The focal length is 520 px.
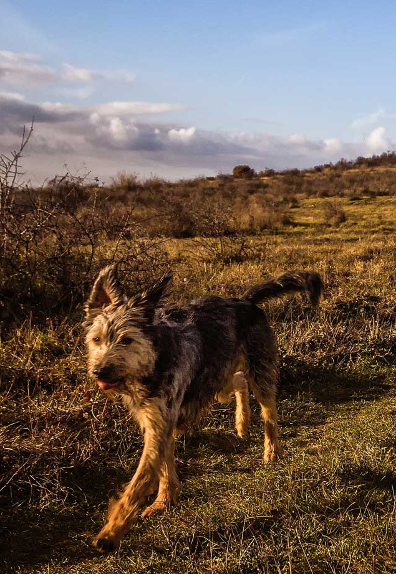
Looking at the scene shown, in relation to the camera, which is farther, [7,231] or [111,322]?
[7,231]

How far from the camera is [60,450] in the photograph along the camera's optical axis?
452 cm

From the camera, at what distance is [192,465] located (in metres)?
4.64

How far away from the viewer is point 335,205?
23796 mm

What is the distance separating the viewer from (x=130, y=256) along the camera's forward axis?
775 centimetres

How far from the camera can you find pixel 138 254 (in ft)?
26.1

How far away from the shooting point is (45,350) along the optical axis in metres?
6.11

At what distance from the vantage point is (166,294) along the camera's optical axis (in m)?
3.88

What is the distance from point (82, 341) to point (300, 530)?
358cm

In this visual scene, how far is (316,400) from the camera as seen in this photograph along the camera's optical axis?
5940 mm

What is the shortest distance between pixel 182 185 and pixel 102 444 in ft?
118

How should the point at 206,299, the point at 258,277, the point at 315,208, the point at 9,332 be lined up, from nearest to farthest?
1. the point at 206,299
2. the point at 9,332
3. the point at 258,277
4. the point at 315,208

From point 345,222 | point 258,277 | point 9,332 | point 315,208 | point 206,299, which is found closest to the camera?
point 206,299

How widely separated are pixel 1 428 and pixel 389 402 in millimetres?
4084

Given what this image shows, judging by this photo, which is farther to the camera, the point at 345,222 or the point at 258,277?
the point at 345,222

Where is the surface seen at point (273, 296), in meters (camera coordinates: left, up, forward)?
(-0.75, -0.10, 5.16)

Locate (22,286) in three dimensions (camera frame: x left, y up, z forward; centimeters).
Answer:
(254, 0, 747)

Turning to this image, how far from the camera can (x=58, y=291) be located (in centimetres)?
772

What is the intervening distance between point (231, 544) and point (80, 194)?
17.5 meters

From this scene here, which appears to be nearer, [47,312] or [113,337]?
[113,337]

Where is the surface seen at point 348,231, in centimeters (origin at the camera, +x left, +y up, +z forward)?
(-536, 199, 1842)

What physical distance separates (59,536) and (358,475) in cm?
236

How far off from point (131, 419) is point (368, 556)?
8.31 feet
